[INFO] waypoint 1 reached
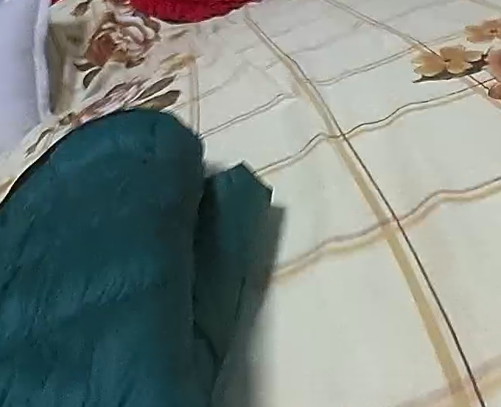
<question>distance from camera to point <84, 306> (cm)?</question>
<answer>15.7 centimetres</answer>
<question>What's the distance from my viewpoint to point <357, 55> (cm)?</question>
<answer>40.6 centimetres</answer>
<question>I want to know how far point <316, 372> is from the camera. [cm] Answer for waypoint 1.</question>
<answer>17.8 centimetres</answer>
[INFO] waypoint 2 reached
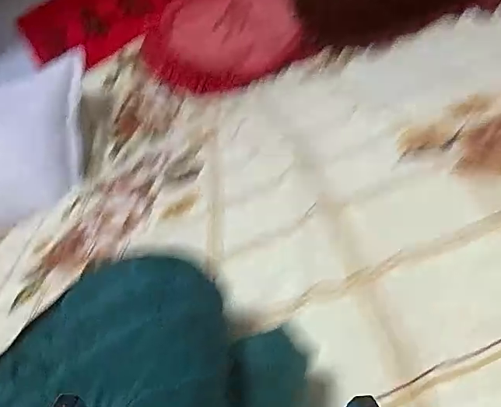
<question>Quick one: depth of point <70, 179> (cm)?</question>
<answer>89.0 centimetres</answer>
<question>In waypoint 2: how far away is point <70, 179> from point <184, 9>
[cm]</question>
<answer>52.7 centimetres</answer>
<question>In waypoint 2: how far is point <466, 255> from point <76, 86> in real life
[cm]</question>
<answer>90.1 centimetres</answer>
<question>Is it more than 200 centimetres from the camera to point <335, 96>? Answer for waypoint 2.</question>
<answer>no</answer>
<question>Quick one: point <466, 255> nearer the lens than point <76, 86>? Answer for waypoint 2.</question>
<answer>yes</answer>
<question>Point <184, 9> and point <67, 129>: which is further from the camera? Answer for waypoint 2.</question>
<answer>point <184, 9></answer>
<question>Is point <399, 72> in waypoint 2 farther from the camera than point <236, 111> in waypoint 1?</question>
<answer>yes</answer>
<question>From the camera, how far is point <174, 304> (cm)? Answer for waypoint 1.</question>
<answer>15.6 centimetres</answer>
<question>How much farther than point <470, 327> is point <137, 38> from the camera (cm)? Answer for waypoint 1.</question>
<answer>79.1 centimetres</answer>
